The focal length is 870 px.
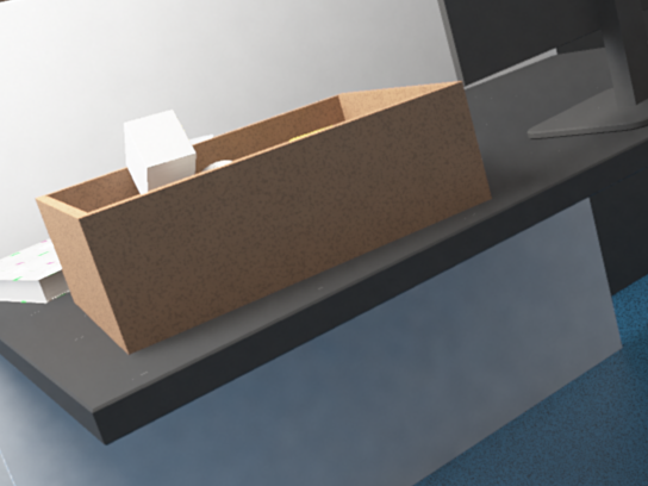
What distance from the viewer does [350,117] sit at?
1046 millimetres

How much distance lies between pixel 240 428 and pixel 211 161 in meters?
0.661

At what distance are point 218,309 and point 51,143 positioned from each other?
67.8 cm

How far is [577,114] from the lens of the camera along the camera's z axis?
3.577 feet

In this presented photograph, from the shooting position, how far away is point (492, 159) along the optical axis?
103.5 centimetres

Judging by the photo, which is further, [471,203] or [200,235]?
[471,203]

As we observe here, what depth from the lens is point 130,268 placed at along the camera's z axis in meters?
0.716

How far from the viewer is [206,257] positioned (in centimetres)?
74.3

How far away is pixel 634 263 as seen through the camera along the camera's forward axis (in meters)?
2.335

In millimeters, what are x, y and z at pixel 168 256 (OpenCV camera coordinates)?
(-129, 11, 729)

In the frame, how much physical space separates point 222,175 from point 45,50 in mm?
688

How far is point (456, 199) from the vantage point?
0.845 m

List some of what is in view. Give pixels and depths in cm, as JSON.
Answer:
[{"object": "block", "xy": [157, 151], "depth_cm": 88.8}, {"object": "monitor", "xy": [562, 6], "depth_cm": 99.1}]

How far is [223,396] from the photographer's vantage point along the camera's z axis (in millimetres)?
1491

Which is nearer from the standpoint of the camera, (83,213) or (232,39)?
(83,213)

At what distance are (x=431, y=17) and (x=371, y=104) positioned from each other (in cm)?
74.2

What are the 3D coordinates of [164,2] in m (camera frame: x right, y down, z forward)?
(-0.253, -0.381, 1.390)
